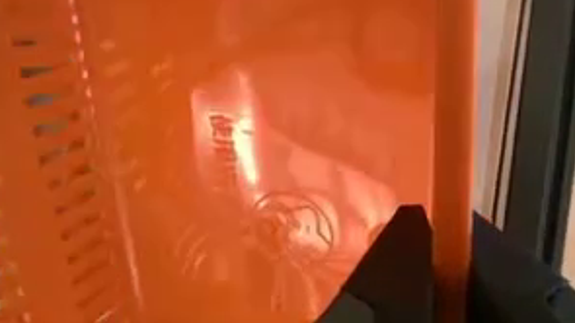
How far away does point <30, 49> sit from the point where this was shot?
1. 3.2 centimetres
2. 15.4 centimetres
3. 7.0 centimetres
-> 2
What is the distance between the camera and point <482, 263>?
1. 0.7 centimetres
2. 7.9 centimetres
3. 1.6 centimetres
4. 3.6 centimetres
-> 2
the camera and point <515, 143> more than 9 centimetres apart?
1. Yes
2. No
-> 1
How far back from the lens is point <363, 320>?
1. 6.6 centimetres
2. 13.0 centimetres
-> 1
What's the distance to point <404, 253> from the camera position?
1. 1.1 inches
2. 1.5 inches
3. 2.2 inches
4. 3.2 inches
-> 4
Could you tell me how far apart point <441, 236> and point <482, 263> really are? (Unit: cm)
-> 0.6 centimetres
